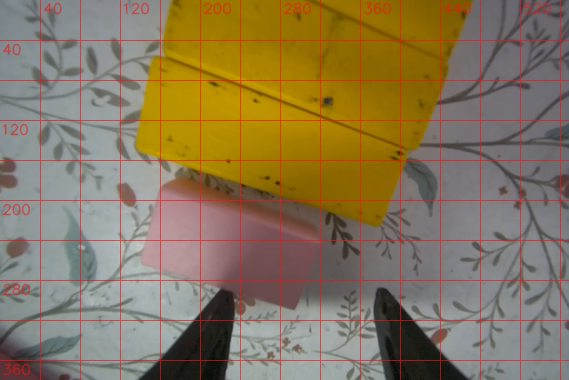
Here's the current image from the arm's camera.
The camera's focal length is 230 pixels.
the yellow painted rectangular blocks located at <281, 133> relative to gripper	left by 0.3in / up by 2.6in / forward by 0.5in
